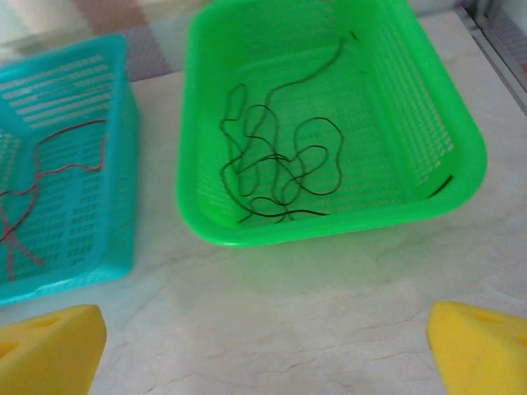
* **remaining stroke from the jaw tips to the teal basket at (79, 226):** 28.8 cm
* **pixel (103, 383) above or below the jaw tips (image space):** below
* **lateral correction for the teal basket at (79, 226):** left
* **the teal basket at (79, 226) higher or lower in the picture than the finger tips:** higher
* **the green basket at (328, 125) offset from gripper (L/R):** right 8.5 cm
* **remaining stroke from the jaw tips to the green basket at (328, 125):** 34.9 cm
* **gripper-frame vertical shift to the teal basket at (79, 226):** down 14.4 cm
